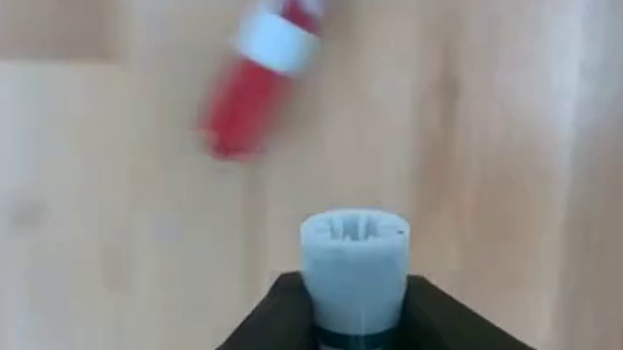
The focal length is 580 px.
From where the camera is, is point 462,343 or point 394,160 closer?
point 462,343

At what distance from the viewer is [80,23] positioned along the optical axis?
0.546ft

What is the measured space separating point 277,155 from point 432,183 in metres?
0.044

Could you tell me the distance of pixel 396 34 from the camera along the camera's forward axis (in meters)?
0.157

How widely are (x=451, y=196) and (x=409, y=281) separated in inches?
2.56

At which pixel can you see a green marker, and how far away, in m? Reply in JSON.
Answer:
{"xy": [352, 324], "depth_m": 0.087}

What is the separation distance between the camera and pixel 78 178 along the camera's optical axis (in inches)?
6.83

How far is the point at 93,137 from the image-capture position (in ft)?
0.561

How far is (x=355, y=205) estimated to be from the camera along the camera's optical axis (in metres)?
0.164

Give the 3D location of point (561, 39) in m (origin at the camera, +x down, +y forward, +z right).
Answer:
(-0.035, 0.152, 0.065)

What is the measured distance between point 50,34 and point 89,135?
31mm

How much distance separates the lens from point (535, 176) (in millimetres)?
158

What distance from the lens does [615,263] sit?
6.23 inches

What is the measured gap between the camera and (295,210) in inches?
6.57

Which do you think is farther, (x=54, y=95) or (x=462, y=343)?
(x=54, y=95)

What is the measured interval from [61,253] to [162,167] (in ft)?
0.145

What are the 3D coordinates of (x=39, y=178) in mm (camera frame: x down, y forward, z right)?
(1, 175, -84)

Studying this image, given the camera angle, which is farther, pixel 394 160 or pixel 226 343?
pixel 394 160
